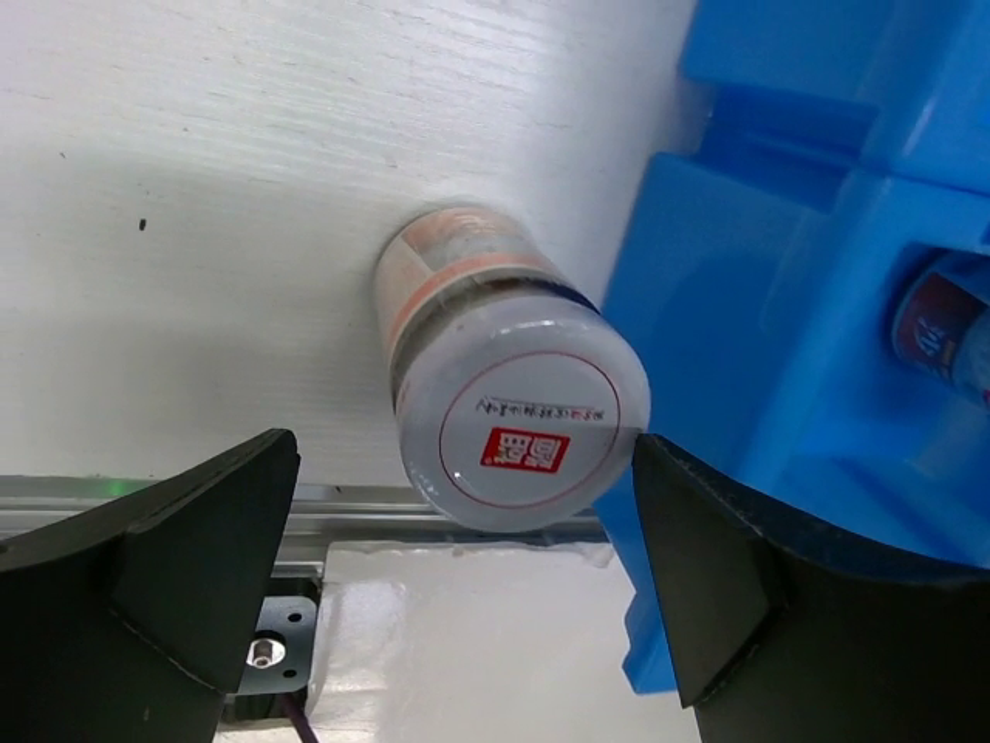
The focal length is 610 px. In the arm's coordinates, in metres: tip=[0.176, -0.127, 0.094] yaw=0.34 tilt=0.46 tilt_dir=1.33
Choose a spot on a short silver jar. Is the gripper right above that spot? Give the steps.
Short silver jar: at (518, 420)
Where the gripper would land: (461, 445)
Error right in the image ≈ 0.012 m
Error up in the image ≈ 0.012 m
Image right, in the arm's axes = (cos(yaw), sin(yaw)) = (cos(0.34), sin(0.34)) = (0.943, 0.333)
Image up, in the arm's axes = (-sin(yaw), cos(yaw)) = (-0.333, 0.943)
Move = error right × image right + error up × image up = 0.012 × (0.943, 0.333) + 0.012 × (-0.333, 0.943) = (0.007, 0.015) m
Target = tip + move = (0.176, -0.127) + (0.007, 0.015) = (0.183, -0.112) m
Length of the move = √(0.007² + 0.015²) = 0.017 m
Lined up (within 0.02 m)? 0.017 < 0.02, so yes
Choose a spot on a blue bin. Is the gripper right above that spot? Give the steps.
Blue bin: at (805, 310)
Where the gripper would land: (461, 445)
Error right in the image ≈ 0.071 m
Error up in the image ≈ 0.036 m
Image right, in the arm's axes = (cos(yaw), sin(yaw)) = (cos(0.34), sin(0.34)) = (0.943, 0.333)
Image up, in the arm's axes = (-sin(yaw), cos(yaw)) = (-0.333, 0.943)
Move = error right × image right + error up × image up = 0.071 × (0.943, 0.333) + 0.036 × (-0.333, 0.943) = (0.055, 0.058) m
Target = tip + move = (0.176, -0.127) + (0.055, 0.058) = (0.231, -0.069) m
Length of the move = √(0.055² + 0.058²) = 0.080 m
Lined up (within 0.02 m)? 0.080 ≥ 0.02, so no
